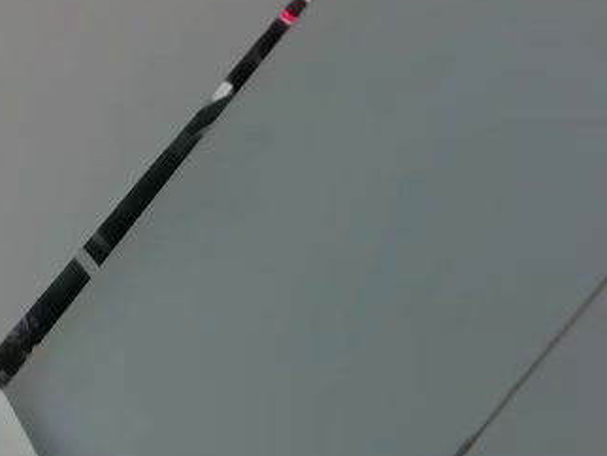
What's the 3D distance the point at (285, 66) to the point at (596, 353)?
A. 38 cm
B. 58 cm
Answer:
A
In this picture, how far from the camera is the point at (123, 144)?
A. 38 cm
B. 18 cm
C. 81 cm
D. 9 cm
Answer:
C
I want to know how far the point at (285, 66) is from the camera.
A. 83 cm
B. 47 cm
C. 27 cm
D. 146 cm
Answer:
A
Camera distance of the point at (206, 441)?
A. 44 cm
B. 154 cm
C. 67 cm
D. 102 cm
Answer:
C
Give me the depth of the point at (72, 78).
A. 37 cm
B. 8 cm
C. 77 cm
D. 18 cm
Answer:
C
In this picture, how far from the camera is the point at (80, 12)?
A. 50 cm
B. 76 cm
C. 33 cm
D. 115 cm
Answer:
B
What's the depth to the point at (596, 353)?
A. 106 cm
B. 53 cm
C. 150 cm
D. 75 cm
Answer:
B
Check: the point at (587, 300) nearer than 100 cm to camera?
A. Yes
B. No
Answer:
A
